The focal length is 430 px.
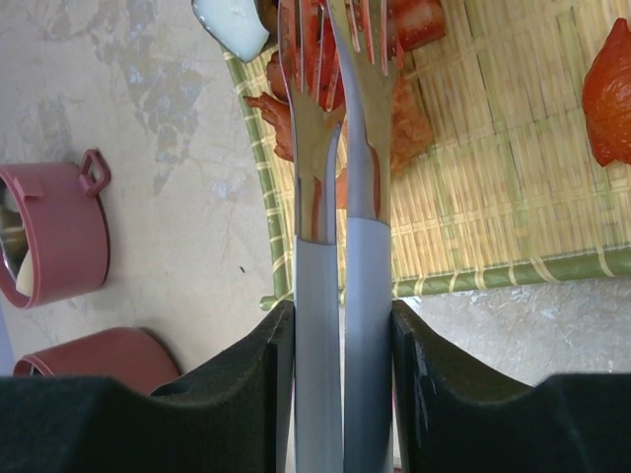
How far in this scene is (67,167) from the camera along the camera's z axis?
1.479ft

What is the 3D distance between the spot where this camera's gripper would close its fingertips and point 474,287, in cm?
8.1

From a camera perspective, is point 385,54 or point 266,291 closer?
point 385,54

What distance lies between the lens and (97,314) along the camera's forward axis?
1.650ft

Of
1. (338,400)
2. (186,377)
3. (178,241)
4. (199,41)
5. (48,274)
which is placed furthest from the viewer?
(48,274)

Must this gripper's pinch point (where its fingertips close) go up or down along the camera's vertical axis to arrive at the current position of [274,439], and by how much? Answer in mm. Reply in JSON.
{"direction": "down", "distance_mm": 18}

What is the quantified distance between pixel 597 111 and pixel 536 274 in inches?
2.66

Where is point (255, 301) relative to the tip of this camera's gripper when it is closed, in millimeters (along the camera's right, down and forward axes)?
(-53, 19, 171)

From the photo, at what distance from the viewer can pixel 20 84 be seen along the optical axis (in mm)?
521

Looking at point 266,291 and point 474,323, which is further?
point 266,291

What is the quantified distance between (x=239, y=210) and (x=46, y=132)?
1.054 feet

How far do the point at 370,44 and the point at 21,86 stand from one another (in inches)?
21.25

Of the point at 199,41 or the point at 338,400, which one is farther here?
the point at 199,41

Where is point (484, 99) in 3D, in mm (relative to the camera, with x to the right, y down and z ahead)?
(74, -60, 183)

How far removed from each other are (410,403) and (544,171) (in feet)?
0.398

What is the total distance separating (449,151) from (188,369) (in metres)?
0.311

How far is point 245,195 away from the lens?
304mm

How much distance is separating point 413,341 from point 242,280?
23.4 centimetres

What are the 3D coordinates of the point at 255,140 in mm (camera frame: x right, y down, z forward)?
(-37, -60, 271)

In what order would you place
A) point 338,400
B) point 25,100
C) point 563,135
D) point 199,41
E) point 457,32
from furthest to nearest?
point 25,100 → point 199,41 → point 457,32 → point 563,135 → point 338,400

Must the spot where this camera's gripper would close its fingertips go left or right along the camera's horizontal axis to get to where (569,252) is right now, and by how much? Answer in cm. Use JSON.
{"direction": "right", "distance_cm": 9.2}

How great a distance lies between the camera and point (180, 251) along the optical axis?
36.9cm

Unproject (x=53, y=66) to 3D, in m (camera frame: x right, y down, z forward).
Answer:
(-0.267, -0.174, 0.459)

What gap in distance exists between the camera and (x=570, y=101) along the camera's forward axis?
160 mm

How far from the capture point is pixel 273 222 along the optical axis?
0.269 metres

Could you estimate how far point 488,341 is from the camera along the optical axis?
0.208 meters

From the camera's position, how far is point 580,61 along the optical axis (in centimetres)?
15.6
